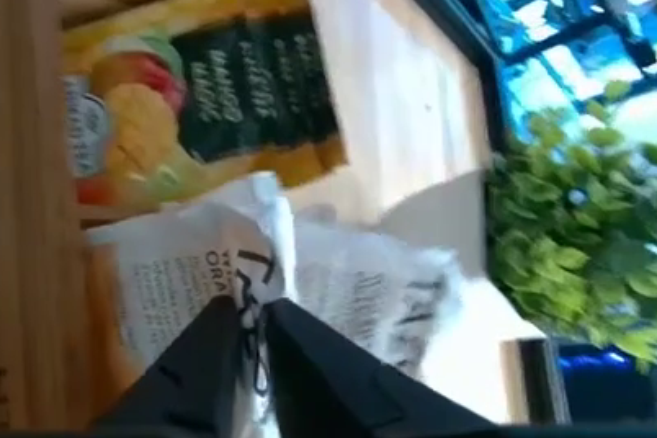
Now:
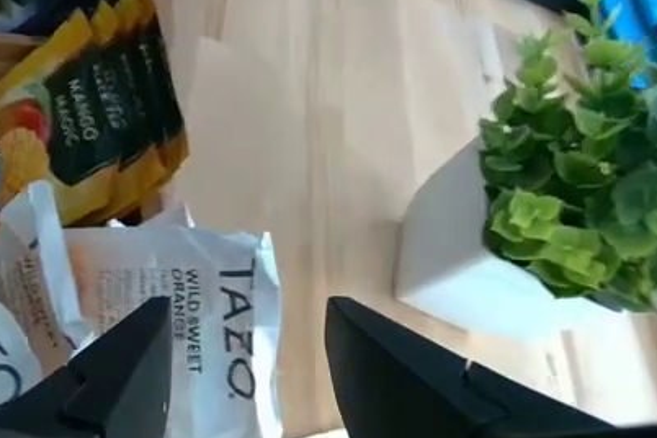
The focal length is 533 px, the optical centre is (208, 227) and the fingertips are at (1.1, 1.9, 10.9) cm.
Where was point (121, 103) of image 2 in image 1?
[271, 92]
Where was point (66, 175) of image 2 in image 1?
[197, 151]
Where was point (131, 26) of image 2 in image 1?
[286, 13]
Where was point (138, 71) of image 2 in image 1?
[293, 63]
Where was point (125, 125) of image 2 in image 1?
[274, 115]
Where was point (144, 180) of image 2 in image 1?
[292, 175]
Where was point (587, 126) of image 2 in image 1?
[597, 196]
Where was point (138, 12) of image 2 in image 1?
out of view
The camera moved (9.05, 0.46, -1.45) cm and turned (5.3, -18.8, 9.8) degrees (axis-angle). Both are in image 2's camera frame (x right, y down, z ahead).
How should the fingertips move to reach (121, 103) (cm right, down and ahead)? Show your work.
In image 1: (271, 92)
Lens distortion: small
Without the rotation = (271, 92) rotated by (-5.3, 18.8, -9.8) degrees = (436, 109)
Disparity in x = 436 - 121 = 315 px
Pixels from centre = 436 - 208 = 228 px
Depth = (focal length × move right - pixels from centre × move ahead) / disparity = (533 × 9.05 - 228 × (-1.45)) / 315 = (4823.65 - (-330.6)) / 315 = 5154.25 / 315 = 16.4 cm
Right of the camera = (x - centre x) × depth / focal length = (121 - 208) × 16.4 / 533 = -2.7 cm
Down from the camera = (y - centre y) × depth / focal length = (103 - 227) × 16.4 / 533 = -3.8 cm
Offset = (right, down, depth) - fingertips = (-2.7, -3.8, 16.4) - (1.1, 1.9, 10.9) = (-3.8, -5.7, 5.5) cm
Between the fingers? no
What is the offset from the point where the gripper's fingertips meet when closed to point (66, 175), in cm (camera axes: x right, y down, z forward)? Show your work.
In image 1: (197, 151)
Lens distortion: small
Without the rotation = (197, 151) rotated by (-5.3, 18.8, -9.8) degrees = (366, 186)
Disparity in x = 366 - 66 = 300 px
Pixels from centre = 366 - 208 = 158 px
Depth = (focal length × move right - pixels from centre × move ahead) / disparity = (533 × 9.05 - 158 × (-1.45)) / 300 = (4823.65 - (-229.1)) / 300 = 5052.75 / 300 = 16.8 cm
Right of the camera = (x - centre x) × depth / focal length = (66 - 208) × 16.8 / 533 = -4.5 cm
Down from the camera = (y - centre y) × depth / focal length = (175 - 227) × 16.8 / 533 = -1.6 cm
Offset = (right, down, depth) - fingertips = (-4.5, -1.6, 16.8) - (1.1, 1.9, 10.9) = (-5.6, -3.5, 5.9) cm
Between the fingers? no
